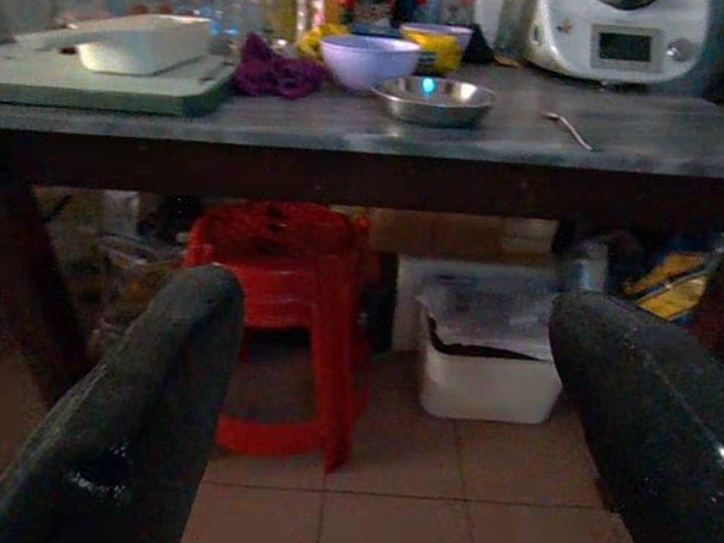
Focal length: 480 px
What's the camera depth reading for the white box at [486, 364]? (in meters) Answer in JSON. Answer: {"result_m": 0.987}
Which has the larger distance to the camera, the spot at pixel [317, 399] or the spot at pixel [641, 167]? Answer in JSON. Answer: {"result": "spot at pixel [317, 399]"}
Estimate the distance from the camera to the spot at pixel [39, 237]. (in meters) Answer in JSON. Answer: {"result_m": 0.665}
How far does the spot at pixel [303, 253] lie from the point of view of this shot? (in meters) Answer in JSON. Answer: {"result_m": 0.808}
